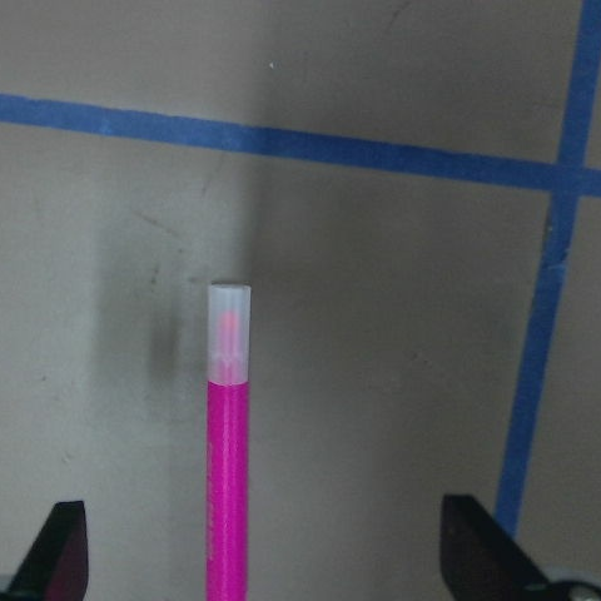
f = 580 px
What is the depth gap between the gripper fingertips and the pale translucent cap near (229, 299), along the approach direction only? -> 0.040 meters
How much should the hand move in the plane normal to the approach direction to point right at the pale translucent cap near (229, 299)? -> 0.007 meters to the left / 0.055 meters up
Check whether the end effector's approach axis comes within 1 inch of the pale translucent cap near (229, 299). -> nope
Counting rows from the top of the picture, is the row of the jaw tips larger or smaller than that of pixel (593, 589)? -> smaller
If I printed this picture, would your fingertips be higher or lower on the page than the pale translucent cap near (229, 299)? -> lower
